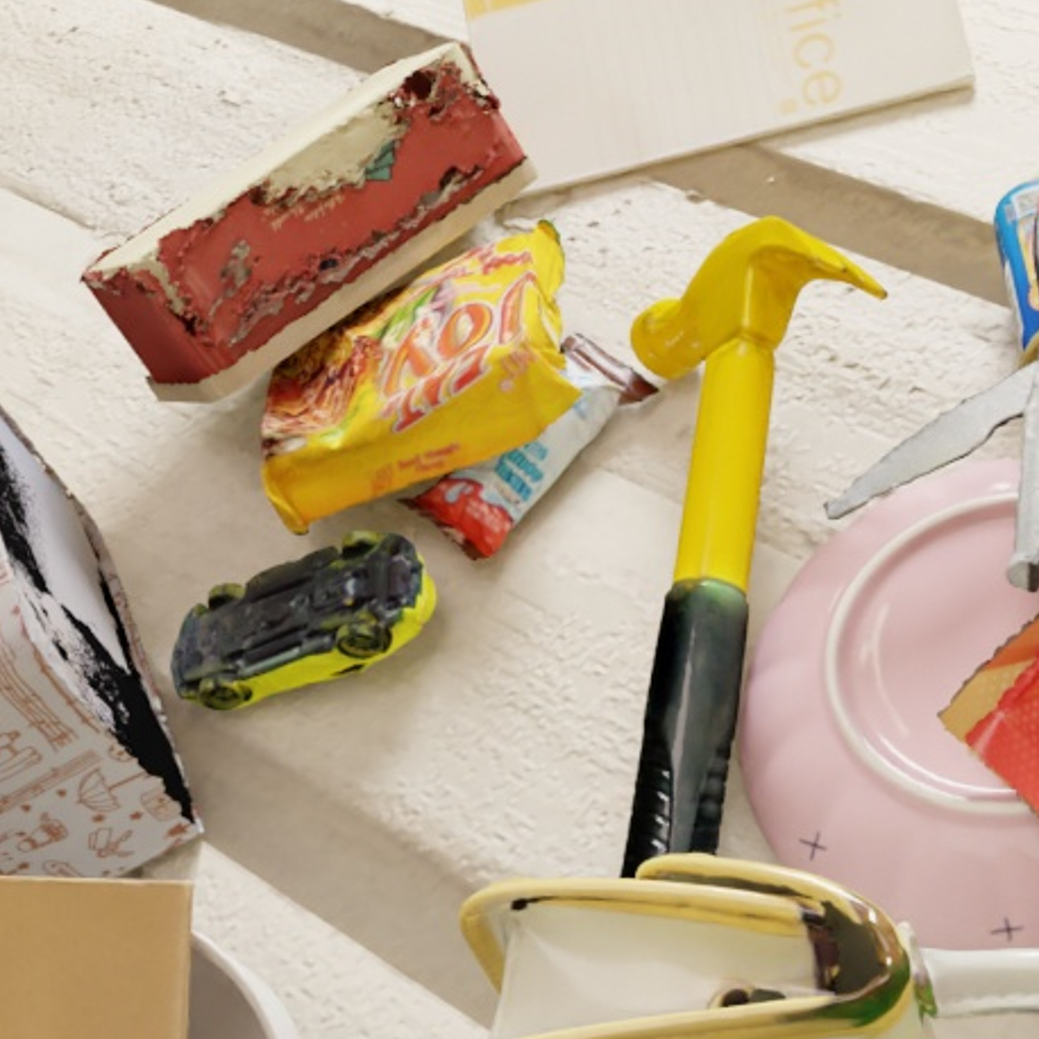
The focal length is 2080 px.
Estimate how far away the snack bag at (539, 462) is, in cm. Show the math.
Opposite edges: (618, 357), (447, 533)
Real size ≈ 9.2 cm
Size in pixels = √((618 - 447)² + (533 - 357)²) = 245 px
Depth = focal length × real size / size in pixels = 2080 × 9.2 / 245 = 78.1 cm
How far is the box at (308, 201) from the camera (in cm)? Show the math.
Opposite edges: (131, 349), (499, 106)
Real size ≈ 17.3 cm
Size in pixels = √((499 - 131)² + (349 - 106)²) = 441 px
Depth = focal length × real size / size in pixels = 2080 × 17.3 / 441 = 81.6 cm
